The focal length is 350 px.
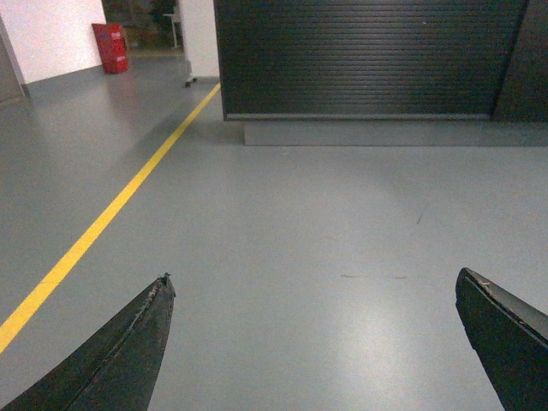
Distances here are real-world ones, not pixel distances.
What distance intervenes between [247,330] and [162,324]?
74.8cm

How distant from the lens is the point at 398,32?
1596 millimetres

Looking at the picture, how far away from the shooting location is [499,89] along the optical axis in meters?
1.670

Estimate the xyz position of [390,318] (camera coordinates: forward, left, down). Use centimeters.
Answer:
(82.2, -26.0, 25.0)

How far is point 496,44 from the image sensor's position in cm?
158.3

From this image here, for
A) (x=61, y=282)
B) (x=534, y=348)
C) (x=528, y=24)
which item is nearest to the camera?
(x=534, y=348)

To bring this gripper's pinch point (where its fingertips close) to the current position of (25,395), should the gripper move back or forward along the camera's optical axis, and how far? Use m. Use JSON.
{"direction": "back", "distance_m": 0.037}

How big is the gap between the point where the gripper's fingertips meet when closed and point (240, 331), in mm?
747

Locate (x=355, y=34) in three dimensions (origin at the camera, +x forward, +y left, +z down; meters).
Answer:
(1.610, -0.347, -0.840)

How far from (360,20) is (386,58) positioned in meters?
0.216

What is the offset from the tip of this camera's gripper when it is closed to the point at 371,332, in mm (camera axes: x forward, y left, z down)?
(691, -197, 252)

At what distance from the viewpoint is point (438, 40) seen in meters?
1.598

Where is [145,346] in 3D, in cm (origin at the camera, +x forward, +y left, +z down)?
(8.3, 3.3, 3.2)

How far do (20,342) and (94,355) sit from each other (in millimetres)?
932

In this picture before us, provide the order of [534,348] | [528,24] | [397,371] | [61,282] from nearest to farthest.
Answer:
[534,348], [397,371], [61,282], [528,24]

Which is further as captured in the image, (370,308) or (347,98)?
(347,98)

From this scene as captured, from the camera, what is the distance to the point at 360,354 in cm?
74.5

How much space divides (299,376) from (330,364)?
7.3 cm

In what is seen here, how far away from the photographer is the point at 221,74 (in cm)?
174.3

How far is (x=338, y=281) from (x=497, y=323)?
864 millimetres

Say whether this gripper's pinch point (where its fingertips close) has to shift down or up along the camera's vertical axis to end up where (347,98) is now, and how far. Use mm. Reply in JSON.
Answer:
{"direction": "up", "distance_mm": 606}

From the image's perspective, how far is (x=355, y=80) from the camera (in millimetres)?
1705

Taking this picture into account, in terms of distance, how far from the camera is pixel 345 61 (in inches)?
65.78

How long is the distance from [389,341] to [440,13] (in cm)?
147.4

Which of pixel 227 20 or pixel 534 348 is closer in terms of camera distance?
pixel 534 348

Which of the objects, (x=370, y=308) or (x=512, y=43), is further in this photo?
(x=512, y=43)

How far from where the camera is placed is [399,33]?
160.1 centimetres
